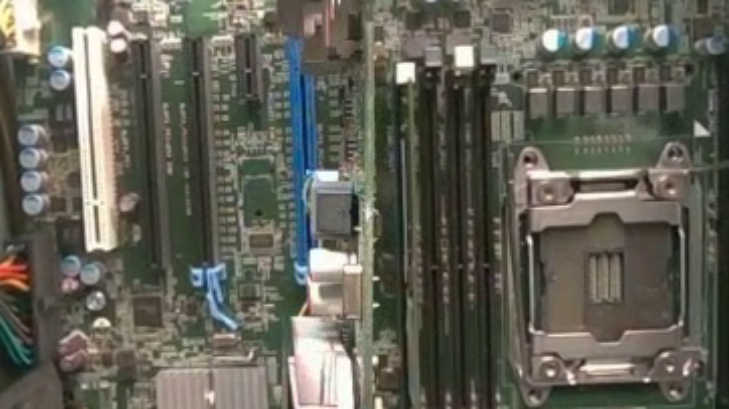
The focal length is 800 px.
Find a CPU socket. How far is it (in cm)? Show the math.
Location: (601, 258)
Opposite edges: (599, 169), (608, 384)
Size in pixels = √((608 − 599)² + (384 − 169)²) = 215 px
True size ≈ 8.5 cm
Distance from the camera = focal length × true size ÷ size in pixels = 800 × 8.5 ÷ 215 = 31.6 cm
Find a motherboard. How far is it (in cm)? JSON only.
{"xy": [601, 125], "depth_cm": 30.6}
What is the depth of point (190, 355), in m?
0.322
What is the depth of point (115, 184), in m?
0.316
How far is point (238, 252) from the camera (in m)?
0.318
